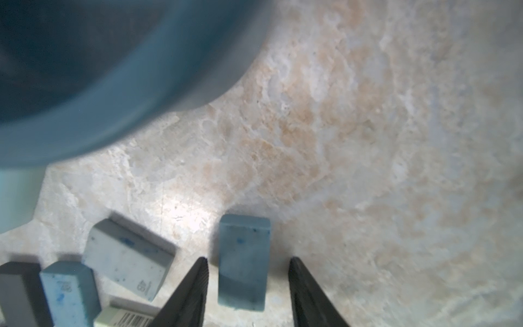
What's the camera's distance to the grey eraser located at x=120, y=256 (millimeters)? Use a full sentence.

From where the picture was taken, the grey eraser located at x=120, y=256 is about 97 millimeters away.

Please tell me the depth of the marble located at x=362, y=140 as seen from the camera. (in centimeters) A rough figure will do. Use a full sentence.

The range from the camera to the marble located at x=362, y=140 is 8 centimeters.

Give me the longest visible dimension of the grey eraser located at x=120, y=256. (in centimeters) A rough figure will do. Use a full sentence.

The actual length of the grey eraser located at x=120, y=256 is close to 4 centimeters.

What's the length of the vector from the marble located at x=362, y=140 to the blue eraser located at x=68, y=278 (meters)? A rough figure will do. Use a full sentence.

Measured in 3D, the distance from the marble located at x=362, y=140 to the blue eraser located at x=68, y=278 is 0.17 meters.

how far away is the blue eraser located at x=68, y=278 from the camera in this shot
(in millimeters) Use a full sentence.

In this image, the depth of the blue eraser located at x=68, y=278 is roughly 104 millimeters.

